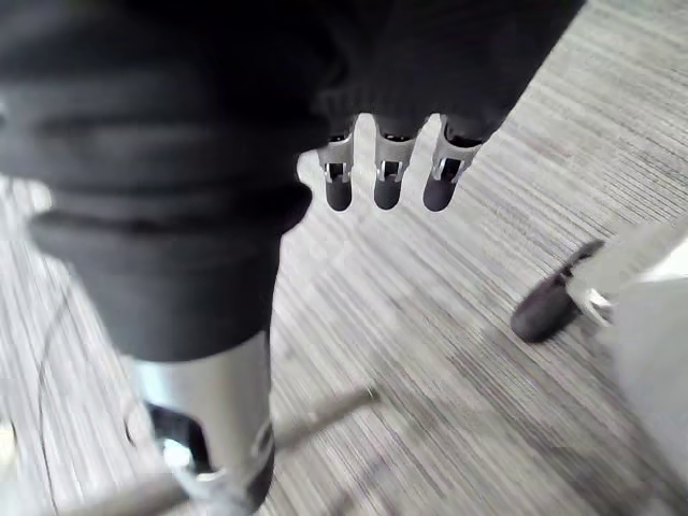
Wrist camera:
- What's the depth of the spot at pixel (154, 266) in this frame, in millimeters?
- 59 millimeters
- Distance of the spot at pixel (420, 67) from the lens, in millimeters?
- 66 millimeters
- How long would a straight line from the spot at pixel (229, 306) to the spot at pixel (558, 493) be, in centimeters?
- 62.2 centimeters
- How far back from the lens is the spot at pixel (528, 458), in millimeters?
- 496 millimeters
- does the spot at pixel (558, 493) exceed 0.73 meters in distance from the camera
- No
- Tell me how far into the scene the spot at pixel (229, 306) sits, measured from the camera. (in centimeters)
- 7.0 centimeters
